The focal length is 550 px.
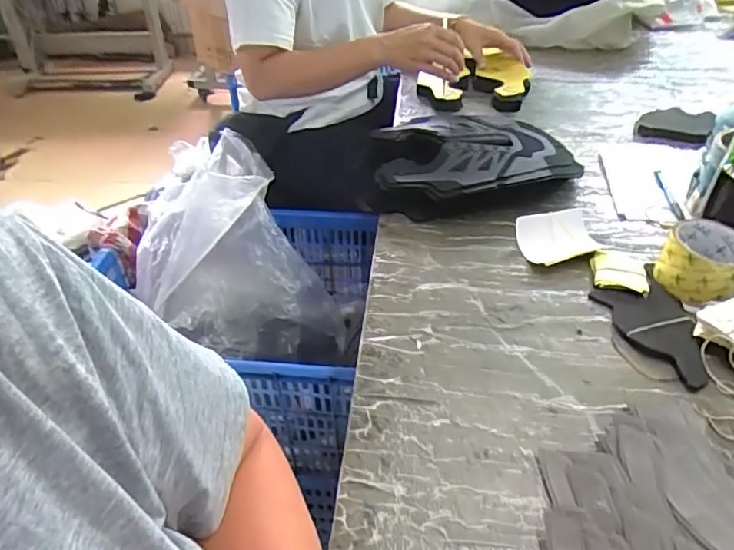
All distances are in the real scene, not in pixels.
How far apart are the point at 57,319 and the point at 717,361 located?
1.904ft

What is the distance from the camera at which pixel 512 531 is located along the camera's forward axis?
428 millimetres

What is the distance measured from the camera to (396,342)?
577 millimetres

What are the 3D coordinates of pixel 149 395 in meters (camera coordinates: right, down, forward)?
(-0.108, 0.060, 0.274)

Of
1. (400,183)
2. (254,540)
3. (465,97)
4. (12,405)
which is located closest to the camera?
(12,405)

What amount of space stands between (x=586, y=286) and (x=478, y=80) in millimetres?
583

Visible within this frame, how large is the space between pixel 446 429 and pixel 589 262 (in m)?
0.297

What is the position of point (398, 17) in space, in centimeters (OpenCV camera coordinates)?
(7.8, -64.0, 137.0)

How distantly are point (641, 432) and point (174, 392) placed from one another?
38.0cm

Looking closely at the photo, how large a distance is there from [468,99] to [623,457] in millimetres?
788

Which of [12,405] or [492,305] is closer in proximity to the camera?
[12,405]

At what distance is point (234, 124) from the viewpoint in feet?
3.805

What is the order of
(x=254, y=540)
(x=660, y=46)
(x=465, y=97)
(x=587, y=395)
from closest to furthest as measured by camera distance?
(x=254, y=540)
(x=587, y=395)
(x=465, y=97)
(x=660, y=46)

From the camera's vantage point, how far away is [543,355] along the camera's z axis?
56.6cm

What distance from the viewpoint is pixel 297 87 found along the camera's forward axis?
1025mm

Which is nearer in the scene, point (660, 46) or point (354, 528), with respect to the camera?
point (354, 528)

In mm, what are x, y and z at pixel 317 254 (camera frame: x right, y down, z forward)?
(-105, -43, 1156)

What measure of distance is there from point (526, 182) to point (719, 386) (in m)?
0.342

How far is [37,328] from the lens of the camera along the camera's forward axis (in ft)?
0.726

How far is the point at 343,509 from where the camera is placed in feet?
1.436

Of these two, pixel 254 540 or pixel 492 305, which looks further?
pixel 492 305

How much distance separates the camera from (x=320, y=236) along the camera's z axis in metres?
1.140

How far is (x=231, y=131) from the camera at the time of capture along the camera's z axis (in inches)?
44.49
